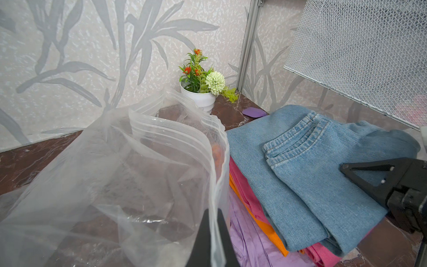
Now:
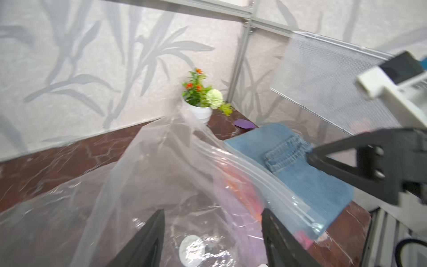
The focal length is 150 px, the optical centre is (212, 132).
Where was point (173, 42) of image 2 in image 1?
[168, 21]
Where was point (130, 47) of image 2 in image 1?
[120, 29]
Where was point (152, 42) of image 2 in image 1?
[144, 22]
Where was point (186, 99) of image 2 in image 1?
[186, 86]
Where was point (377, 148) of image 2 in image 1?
out of view
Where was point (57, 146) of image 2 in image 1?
[55, 138]
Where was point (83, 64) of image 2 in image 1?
[71, 50]
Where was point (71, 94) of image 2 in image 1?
[63, 83]
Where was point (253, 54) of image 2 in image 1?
[265, 30]
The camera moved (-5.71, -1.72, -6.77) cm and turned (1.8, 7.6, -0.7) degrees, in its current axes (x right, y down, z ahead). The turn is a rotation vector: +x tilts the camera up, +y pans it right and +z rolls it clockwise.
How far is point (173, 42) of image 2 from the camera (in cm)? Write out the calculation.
In image 1: (168, 21)
Lens distortion: small, but non-square pixels can throw off triangulation
Depth by eye ≈ 52.2 cm
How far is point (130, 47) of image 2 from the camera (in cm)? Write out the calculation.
In image 1: (120, 29)
Lens distortion: small, but non-square pixels can throw off triangulation
Depth by eye ≈ 45.2 cm
